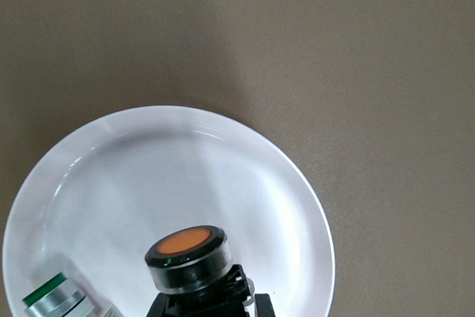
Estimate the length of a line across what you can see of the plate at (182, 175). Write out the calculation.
True span: about 17.7 cm
Edge pixels: (4, 235), (325, 217)
Apparent span = sqrt((325 - 4)^2 + (235 - 217)^2) = 322 px
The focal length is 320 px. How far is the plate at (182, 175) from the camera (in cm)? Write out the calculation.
Distance from the camera = focal length * true span / apparent span = 320 * 17.7 / 322 = 17.6 cm
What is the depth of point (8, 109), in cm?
18.2
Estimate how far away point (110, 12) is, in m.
0.176
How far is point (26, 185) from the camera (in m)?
0.172
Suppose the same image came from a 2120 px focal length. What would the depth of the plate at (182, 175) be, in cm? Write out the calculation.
Distance from the camera = focal length * true span / apparent span = 2120 * 17.7 / 322 = 116.5 cm
